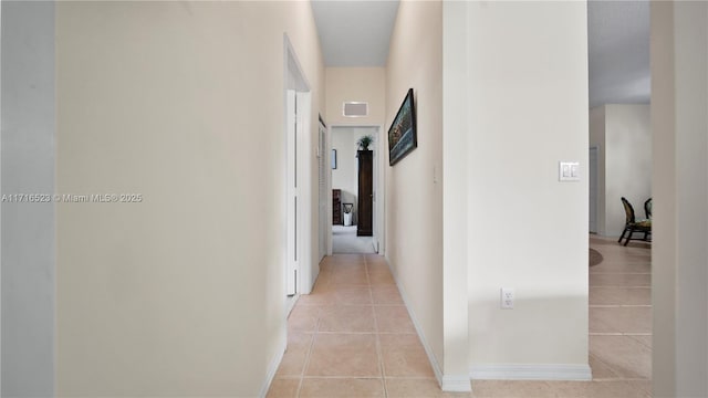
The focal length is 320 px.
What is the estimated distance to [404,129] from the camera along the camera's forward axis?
2.81 metres

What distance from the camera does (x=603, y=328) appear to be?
7.81 feet

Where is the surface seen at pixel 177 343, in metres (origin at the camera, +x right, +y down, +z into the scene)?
(-0.50, 0.41, 0.91)

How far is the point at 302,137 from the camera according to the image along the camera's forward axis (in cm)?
321

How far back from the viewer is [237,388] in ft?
4.15

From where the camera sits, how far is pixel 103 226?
689 millimetres

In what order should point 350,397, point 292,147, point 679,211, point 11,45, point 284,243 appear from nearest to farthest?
point 11,45 < point 679,211 < point 350,397 < point 284,243 < point 292,147

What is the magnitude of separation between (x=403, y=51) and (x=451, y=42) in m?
1.53

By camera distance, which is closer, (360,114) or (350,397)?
(350,397)

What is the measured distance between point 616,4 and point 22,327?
489cm

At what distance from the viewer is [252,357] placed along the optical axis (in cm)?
143

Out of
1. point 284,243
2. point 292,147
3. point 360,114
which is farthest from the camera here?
point 360,114

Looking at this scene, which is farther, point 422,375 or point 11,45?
point 422,375

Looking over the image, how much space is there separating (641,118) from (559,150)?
7.39 meters

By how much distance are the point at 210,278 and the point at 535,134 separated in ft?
5.75

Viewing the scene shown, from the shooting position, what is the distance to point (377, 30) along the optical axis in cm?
373

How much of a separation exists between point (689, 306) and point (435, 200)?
116 cm

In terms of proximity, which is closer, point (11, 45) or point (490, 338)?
point (11, 45)

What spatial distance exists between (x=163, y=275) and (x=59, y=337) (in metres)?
0.26

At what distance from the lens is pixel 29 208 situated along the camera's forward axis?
534 mm

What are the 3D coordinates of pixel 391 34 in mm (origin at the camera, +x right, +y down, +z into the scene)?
(445, -1973, 3832)

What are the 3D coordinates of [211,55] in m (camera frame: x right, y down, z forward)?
(-0.48, -0.48, 1.07)

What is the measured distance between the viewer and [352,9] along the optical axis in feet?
10.9
